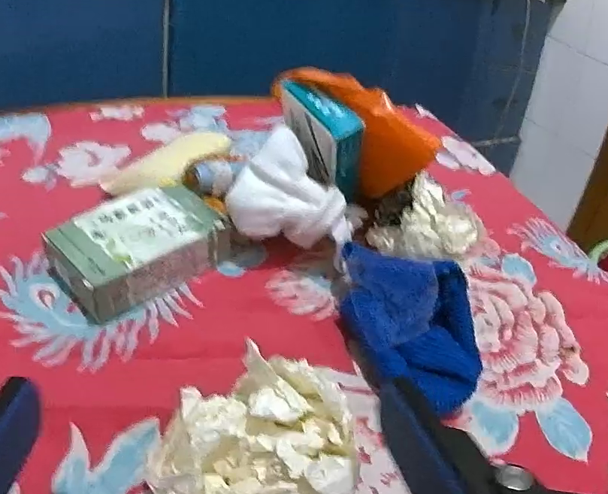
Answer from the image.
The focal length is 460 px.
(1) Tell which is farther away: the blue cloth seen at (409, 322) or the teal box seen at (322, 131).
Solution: teal box
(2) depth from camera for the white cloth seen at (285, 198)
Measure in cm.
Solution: 24.1
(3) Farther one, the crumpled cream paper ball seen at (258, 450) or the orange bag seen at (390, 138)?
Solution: orange bag
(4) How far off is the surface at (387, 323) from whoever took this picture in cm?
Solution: 20.7
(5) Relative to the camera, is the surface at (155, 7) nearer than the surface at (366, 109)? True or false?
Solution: false
